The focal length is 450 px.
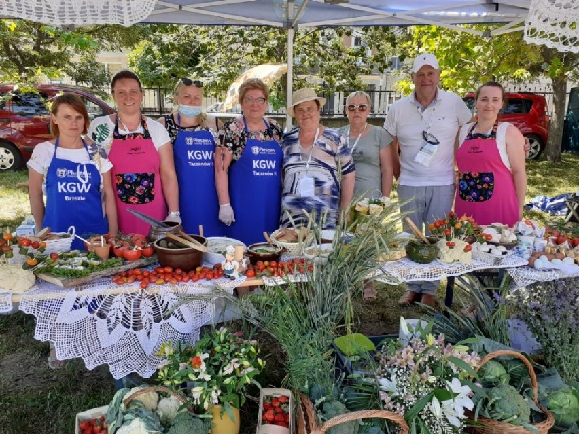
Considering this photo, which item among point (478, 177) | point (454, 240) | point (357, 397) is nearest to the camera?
point (357, 397)

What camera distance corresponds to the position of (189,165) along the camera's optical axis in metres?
3.20

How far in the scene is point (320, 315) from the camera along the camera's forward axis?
1.85 meters

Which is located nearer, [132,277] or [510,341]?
[132,277]

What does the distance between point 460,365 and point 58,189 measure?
2375 millimetres

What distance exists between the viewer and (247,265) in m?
2.24

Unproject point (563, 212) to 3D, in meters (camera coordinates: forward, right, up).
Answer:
(6.45, 3.94, 0.07)

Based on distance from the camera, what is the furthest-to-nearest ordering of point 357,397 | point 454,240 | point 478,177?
point 478,177
point 454,240
point 357,397

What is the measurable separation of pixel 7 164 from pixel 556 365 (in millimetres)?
9363

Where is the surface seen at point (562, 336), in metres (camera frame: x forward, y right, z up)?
(2.24, 1.36, -0.60)

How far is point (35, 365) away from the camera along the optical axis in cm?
296

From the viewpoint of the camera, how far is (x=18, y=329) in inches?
133

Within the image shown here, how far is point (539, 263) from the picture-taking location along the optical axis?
2426mm

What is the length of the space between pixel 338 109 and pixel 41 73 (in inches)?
351

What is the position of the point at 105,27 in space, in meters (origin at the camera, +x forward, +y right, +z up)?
(10.50, -4.31, 4.45)

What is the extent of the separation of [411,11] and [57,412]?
443cm

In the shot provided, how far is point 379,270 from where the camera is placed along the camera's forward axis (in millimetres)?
2070

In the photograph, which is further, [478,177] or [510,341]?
[478,177]

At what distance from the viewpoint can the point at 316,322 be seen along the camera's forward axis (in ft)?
6.12

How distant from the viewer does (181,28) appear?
9.27m

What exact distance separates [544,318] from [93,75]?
14500mm

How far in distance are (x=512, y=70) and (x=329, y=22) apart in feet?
10.3
